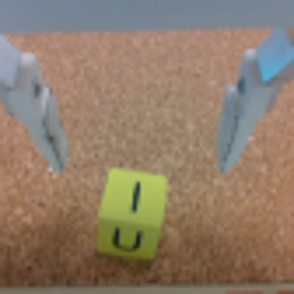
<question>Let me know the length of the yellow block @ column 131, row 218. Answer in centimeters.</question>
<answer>Physically, the yellow block @ column 131, row 218 is about 4.4 centimeters in length.</answer>
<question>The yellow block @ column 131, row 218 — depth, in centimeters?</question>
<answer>Along the camera's viewing axis, the yellow block @ column 131, row 218 is 18.9 centimeters out.</answer>
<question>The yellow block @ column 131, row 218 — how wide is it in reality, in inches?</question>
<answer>The yellow block @ column 131, row 218 is approximately 1.2 inches in width.</answer>
